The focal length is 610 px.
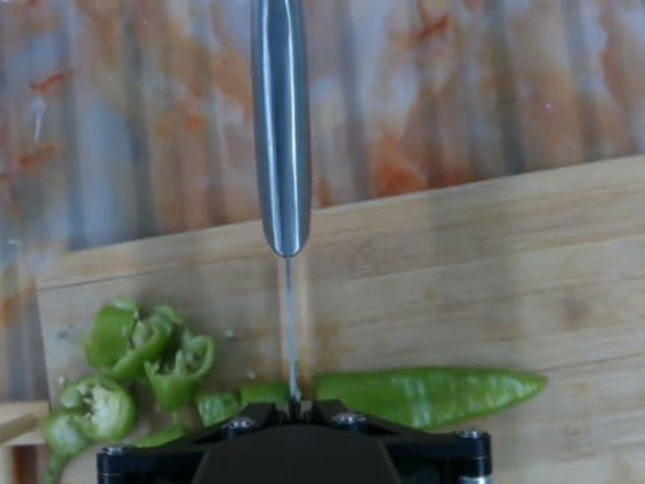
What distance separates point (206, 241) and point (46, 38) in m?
0.157

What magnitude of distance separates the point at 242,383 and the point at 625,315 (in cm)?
18.9

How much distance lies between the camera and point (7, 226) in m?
0.340

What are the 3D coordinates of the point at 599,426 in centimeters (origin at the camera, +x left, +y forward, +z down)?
(-13.1, 29.3, 8.8)

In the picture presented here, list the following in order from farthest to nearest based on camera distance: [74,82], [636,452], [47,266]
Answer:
[74,82] → [47,266] → [636,452]

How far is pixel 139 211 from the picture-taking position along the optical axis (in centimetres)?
33.5

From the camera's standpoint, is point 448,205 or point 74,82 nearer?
point 448,205

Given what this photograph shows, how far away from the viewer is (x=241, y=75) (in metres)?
0.339

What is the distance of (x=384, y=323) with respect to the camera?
0.304m

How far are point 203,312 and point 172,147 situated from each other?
3.78 inches

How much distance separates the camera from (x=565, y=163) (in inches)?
12.69

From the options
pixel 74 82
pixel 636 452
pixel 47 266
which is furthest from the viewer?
pixel 74 82

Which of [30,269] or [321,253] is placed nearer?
[321,253]

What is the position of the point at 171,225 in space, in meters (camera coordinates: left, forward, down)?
(0.084, 0.333, -0.009)

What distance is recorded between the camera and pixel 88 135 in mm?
341

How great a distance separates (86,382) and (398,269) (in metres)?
0.167

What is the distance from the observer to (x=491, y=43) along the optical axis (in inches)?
13.01

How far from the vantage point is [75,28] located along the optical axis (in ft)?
1.141

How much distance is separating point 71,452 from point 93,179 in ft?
0.478

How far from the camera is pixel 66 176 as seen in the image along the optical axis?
13.38 inches

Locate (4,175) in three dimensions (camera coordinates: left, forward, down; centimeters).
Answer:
(18.2, 34.3, -3.8)

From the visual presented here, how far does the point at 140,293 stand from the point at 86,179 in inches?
3.04

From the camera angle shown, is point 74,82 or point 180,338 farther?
point 74,82
